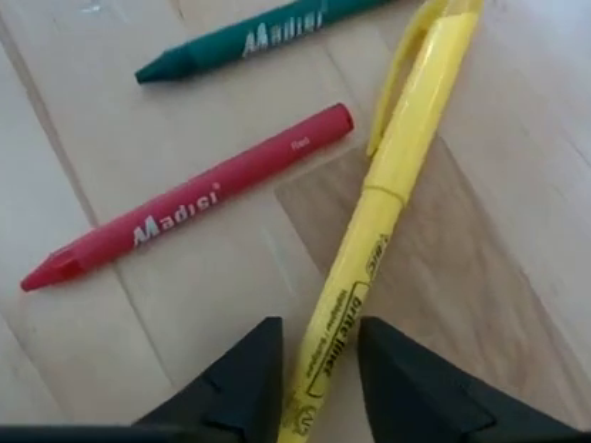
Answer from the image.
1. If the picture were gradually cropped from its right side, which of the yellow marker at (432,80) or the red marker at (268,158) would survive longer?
the red marker
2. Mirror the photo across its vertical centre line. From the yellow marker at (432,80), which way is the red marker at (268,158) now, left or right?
right
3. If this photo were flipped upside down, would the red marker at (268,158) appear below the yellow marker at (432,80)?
no
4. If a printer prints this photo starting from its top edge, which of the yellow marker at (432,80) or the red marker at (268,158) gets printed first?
the yellow marker
